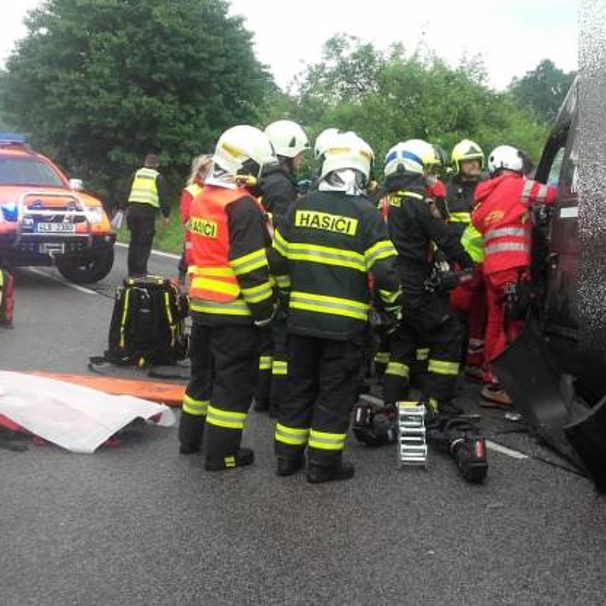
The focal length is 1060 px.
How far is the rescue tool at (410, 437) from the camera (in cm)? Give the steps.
Edge pixels: (410, 400), (413, 466)
True size across the line of sight ≈ 36.7 cm
Apparent size = √((413 - 410)² + (466 - 400)²) = 66 px
Distance = focal length × true size / apparent size = 1060 × 36.7 / 66 = 589.4 cm
